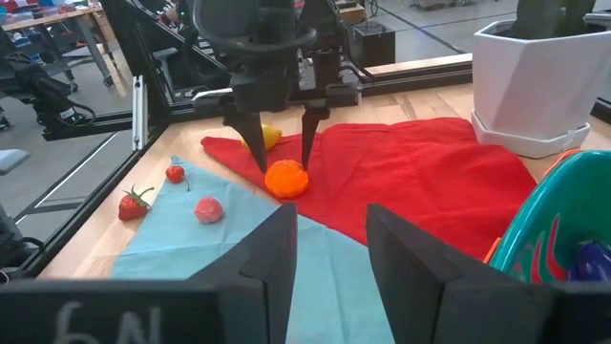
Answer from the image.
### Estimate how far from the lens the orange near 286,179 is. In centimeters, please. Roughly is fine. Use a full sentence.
The orange near 286,179 sits 37 centimeters from the camera.

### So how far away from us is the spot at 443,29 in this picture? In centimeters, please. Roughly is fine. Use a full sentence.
The z-distance from the camera to the spot at 443,29 is 411 centimeters.

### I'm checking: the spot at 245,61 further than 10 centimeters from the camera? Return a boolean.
true

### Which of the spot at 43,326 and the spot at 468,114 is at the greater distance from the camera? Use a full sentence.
In this photo, of the spot at 43,326 and the spot at 468,114, the more distant one is the spot at 468,114.

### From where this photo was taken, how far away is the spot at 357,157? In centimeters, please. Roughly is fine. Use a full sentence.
The distance between the camera and the spot at 357,157 comes out to 43 centimeters.

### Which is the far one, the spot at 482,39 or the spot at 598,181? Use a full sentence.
Of the spot at 482,39 and the spot at 598,181, the more remote from the camera is the spot at 482,39.

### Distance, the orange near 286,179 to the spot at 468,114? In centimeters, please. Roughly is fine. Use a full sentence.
The distance from the orange near 286,179 to the spot at 468,114 is 32 centimeters.

